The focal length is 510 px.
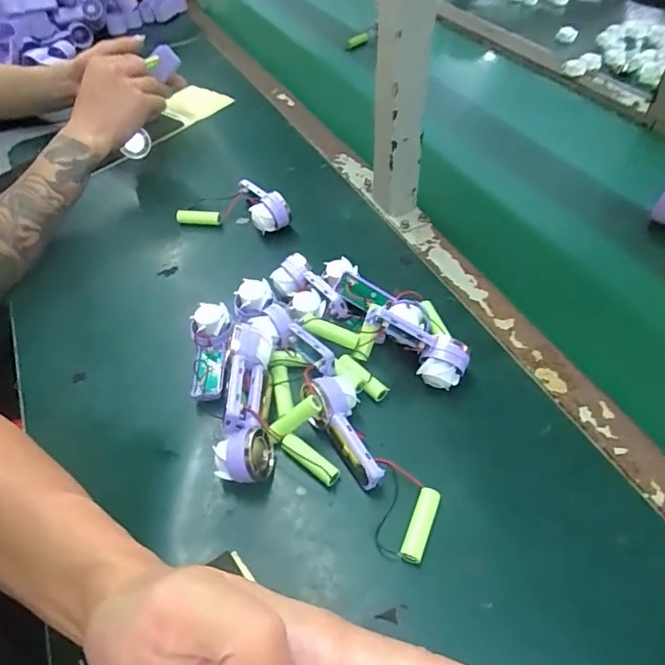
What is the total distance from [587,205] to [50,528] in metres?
0.69

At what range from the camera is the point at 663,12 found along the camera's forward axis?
0.94 m

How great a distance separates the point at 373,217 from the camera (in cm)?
61.5

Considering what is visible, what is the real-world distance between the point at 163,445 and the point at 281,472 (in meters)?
0.10

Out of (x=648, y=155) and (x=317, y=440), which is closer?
(x=317, y=440)

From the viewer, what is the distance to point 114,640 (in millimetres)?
175

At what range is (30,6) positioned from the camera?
3.510ft

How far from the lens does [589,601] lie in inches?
13.17

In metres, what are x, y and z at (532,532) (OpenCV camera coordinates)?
(0.141, 0.140, 0.362)

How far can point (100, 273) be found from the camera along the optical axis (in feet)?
1.93

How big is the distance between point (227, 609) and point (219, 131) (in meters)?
0.84

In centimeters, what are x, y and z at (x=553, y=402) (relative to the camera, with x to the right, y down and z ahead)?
(18.3, 5.8, 42.4)

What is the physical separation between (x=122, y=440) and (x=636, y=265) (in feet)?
1.86

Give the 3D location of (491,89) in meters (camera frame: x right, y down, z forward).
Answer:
(0.311, -0.473, 1.003)

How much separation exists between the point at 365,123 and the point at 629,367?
587 millimetres

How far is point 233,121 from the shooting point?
884 mm

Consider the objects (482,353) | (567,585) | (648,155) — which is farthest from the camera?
(648,155)

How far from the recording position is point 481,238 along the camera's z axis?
0.73 metres

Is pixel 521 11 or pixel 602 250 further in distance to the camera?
pixel 521 11

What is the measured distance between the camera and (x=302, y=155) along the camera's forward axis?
0.74 meters

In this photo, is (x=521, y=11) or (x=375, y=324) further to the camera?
(x=521, y=11)

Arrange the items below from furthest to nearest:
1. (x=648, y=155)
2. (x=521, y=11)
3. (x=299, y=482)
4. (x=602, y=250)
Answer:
1. (x=521, y=11)
2. (x=648, y=155)
3. (x=602, y=250)
4. (x=299, y=482)

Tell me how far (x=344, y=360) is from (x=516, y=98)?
80.8cm
